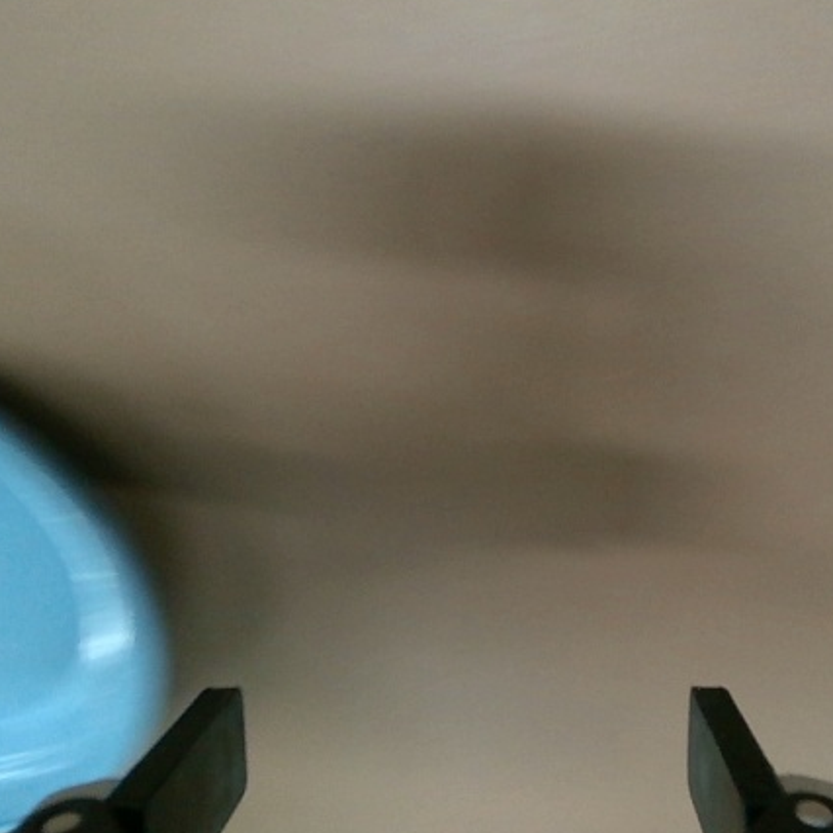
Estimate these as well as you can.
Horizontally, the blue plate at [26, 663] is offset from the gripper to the left.
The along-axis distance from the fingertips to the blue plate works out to 9.3 centimeters.
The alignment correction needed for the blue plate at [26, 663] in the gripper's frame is 16.0 centimeters to the left and 3.2 centimeters down.
